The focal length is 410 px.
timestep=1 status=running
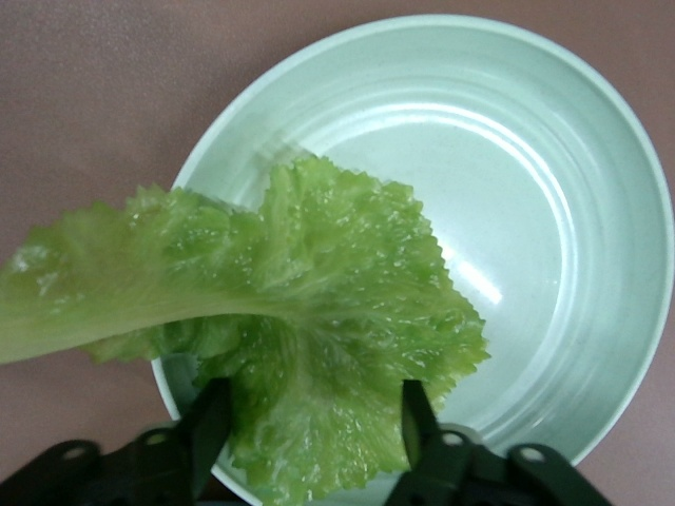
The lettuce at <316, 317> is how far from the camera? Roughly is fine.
13 cm
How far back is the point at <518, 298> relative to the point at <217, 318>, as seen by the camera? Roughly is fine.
5 cm
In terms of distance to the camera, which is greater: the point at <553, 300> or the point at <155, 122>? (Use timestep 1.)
the point at <553, 300>
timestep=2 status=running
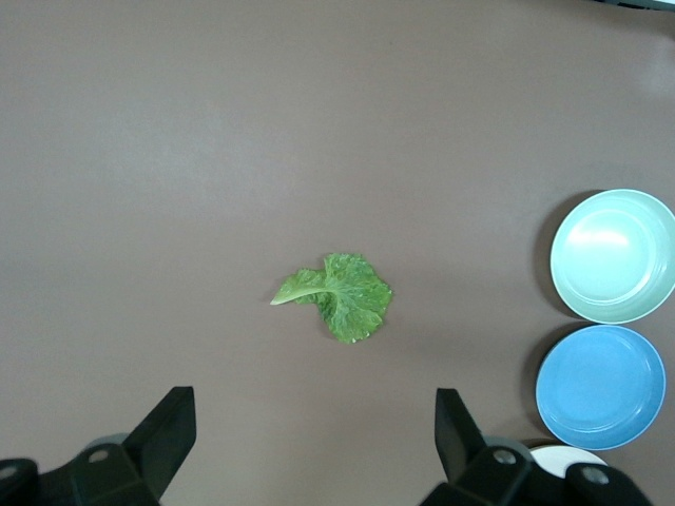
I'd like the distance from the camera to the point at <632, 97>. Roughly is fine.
59 cm
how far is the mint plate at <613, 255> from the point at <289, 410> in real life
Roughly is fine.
54 cm
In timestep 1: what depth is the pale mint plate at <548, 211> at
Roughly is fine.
16 cm
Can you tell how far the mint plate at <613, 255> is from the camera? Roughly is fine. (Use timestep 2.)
61 cm
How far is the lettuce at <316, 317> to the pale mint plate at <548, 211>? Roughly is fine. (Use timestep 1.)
10 cm
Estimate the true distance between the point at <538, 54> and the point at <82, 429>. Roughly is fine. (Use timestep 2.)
88 cm
